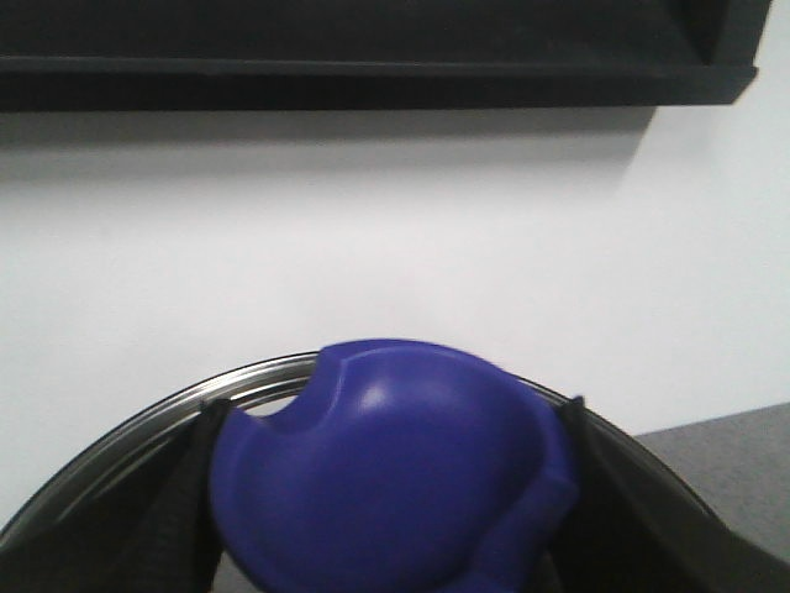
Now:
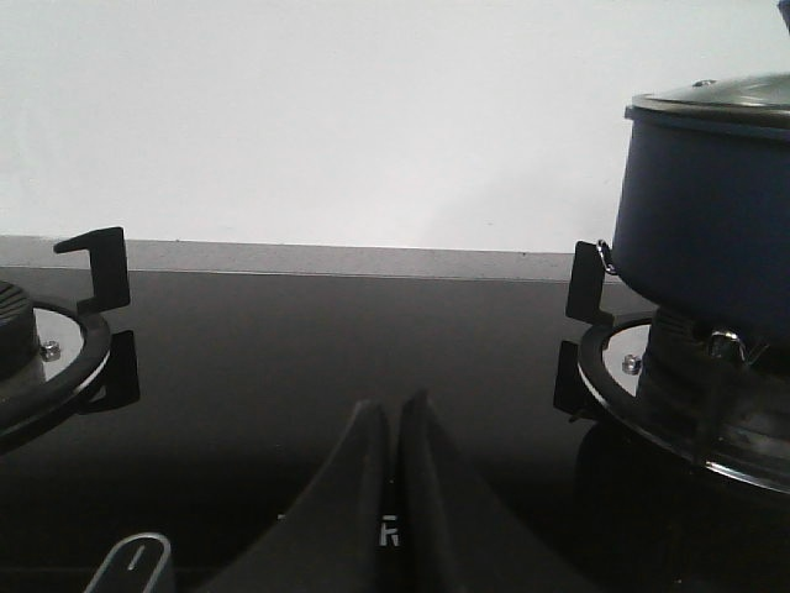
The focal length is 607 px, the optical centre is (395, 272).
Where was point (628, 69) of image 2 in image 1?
[394, 301]
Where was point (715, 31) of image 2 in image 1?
[487, 249]
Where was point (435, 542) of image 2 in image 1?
on the gripper
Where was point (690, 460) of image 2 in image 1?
out of view
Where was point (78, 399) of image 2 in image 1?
out of view
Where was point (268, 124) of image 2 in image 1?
out of view
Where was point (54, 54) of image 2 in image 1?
out of view
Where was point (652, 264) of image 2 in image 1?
out of view
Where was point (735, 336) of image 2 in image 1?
out of view
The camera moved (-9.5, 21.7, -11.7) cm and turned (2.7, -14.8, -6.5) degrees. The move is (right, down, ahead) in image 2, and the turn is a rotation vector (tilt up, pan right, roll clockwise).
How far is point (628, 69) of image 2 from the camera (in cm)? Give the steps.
Match in image 1: (394, 301)
Lens distortion: small
Corrected for the turn = (394, 301) rotated by (-2.7, 14.8, 6.5) degrees = (549, 340)
Parallax in y = 340 - 69 = 271 px
Pixels from centre = 340 - 272 = 68 px
Depth = (focal length * move down - pixels from centre * move ahead) / parallax = (607 * 21.7 - 68 * (-11.7)) / 271 = (13171.9 - (-795.6)) / 271 = 13967.5 / 271 = 51.5 cm
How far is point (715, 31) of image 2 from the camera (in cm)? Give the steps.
Match in image 1: (487, 249)
Lens distortion: small
Corrected for the turn = (487, 249) rotated by (-2.7, 14.8, 6.5) degrees = (658, 298)
Parallax in y = 298 - 31 = 267 px
Pixels from centre = 298 - 272 = 26 px
Depth = (focal length * move down - pixels from centre * move ahead) / parallax = (607 * 21.7 - 26 * (-11.7)) / 267 = (13171.9 - (-304.2)) / 267 = 13476.1 / 267 = 50.5 cm
